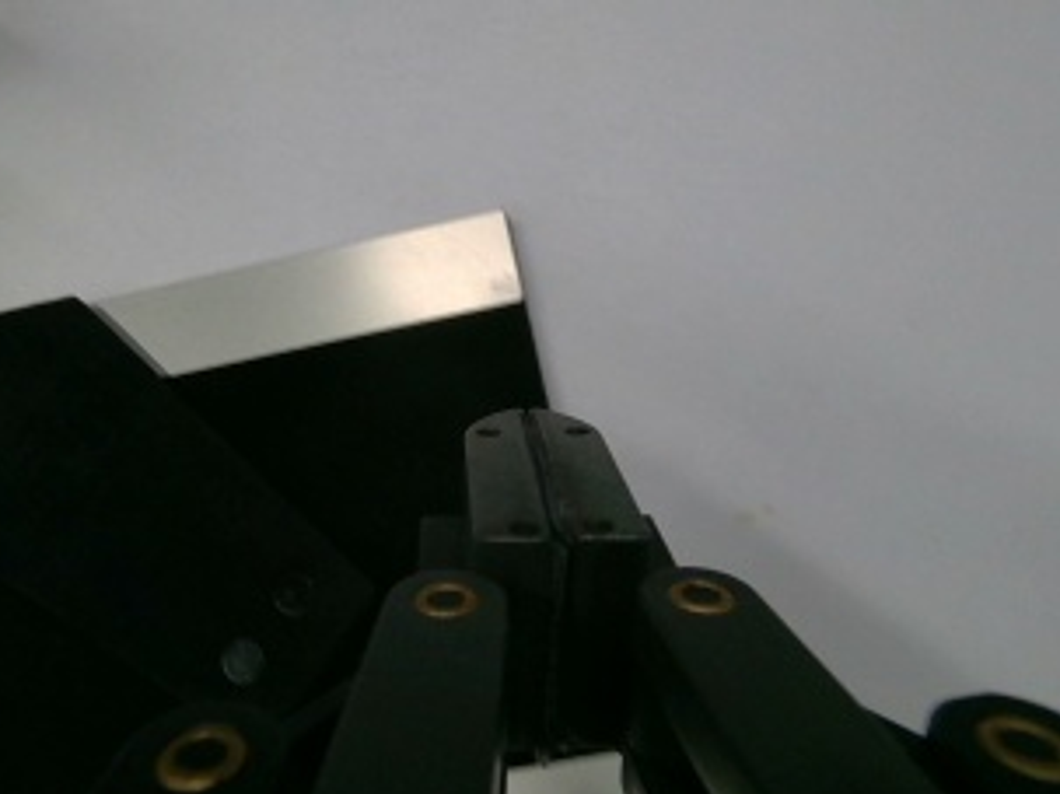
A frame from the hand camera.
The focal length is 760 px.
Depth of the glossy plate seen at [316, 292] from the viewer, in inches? About 8in
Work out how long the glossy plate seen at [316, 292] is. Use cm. About 10cm
